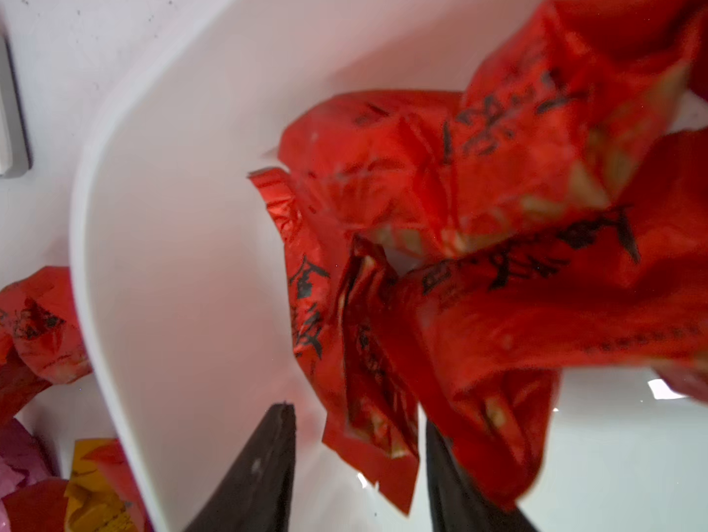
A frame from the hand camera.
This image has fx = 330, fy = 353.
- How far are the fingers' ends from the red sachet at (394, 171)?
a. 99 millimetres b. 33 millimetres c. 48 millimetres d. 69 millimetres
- d
